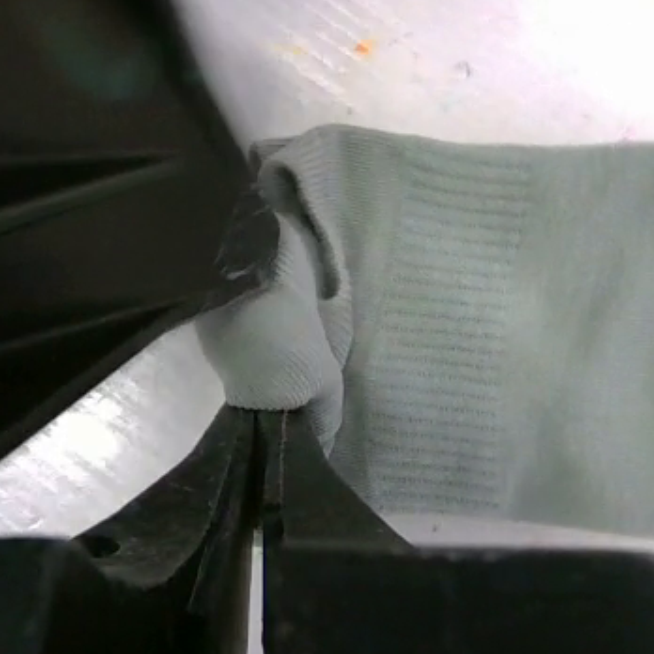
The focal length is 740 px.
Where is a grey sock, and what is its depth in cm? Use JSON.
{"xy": [562, 363], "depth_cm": 15.1}
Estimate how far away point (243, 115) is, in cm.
15.6
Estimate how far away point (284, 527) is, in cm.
8.2
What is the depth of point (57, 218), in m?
0.081
